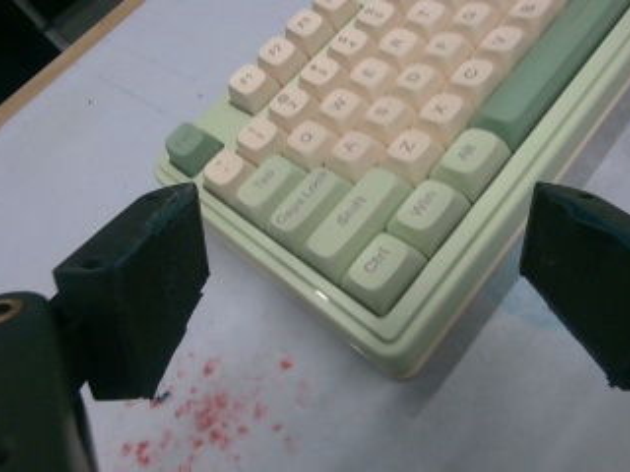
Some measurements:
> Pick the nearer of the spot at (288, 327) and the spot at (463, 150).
The spot at (463, 150)
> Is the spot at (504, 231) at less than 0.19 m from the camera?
Yes
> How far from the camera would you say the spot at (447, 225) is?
0.130 m
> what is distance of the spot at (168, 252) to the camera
0.087 m
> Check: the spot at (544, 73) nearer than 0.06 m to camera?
No
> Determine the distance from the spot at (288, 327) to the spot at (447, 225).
0.070 m
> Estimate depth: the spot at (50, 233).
0.251 m
